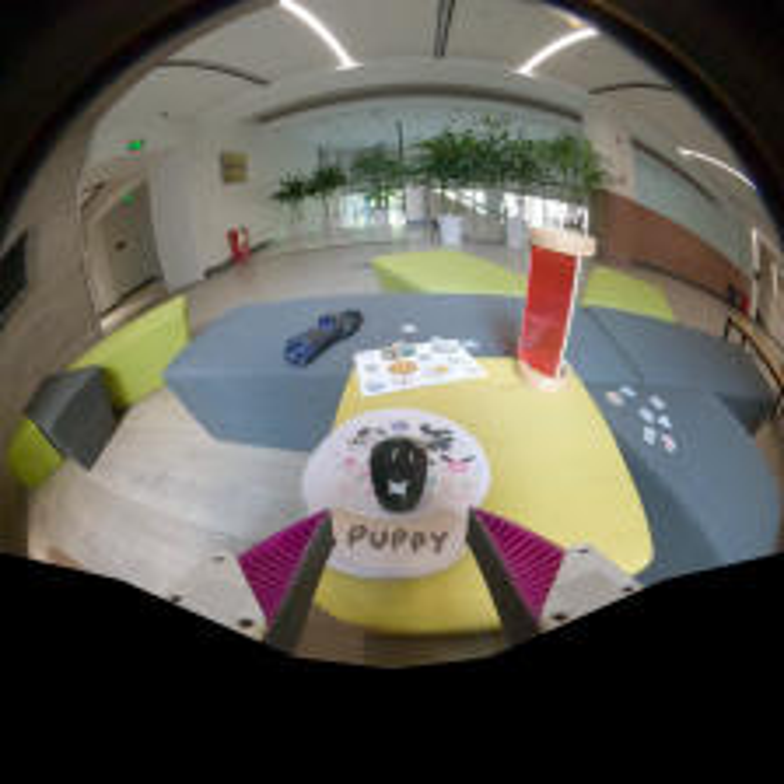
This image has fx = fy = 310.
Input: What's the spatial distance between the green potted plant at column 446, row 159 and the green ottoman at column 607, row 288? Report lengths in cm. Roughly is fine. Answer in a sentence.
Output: The distance is about 295cm.
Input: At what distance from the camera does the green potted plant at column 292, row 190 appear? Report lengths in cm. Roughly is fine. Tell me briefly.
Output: 510cm or so.
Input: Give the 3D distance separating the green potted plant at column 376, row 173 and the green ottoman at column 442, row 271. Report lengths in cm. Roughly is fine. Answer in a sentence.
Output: The distance is about 531cm.
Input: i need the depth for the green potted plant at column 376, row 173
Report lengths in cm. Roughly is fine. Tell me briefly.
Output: 487cm, roughly.
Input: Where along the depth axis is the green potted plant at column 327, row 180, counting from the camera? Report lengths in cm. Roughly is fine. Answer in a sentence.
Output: It's roughly 501cm from the lens.
